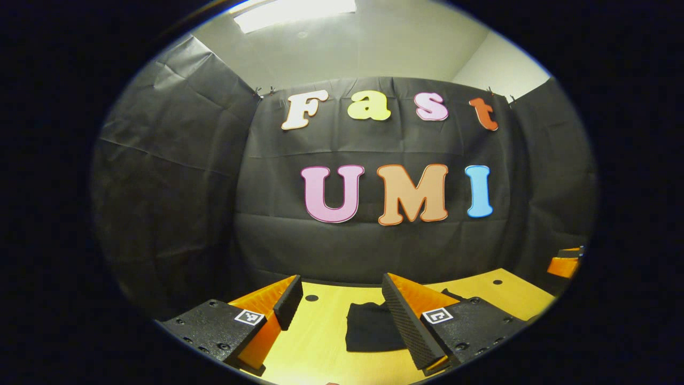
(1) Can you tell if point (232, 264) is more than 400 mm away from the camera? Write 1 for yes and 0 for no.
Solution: 1
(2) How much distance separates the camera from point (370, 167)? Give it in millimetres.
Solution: It's roughly 740 mm from the lens.
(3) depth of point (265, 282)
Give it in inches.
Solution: About 29.7 in.
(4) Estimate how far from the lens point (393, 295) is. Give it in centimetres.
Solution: Roughly 9.8 cm from the viewpoint.
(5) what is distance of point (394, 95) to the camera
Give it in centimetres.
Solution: I'd say 77.4 cm.
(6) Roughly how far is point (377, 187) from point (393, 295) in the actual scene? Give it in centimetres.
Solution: That's roughly 64.2 cm.
